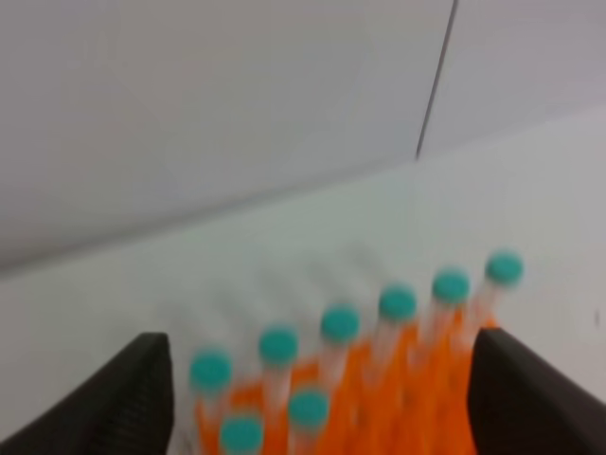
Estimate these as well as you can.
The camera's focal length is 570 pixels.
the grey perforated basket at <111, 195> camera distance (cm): Not in this picture.
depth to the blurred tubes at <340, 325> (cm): 31.7
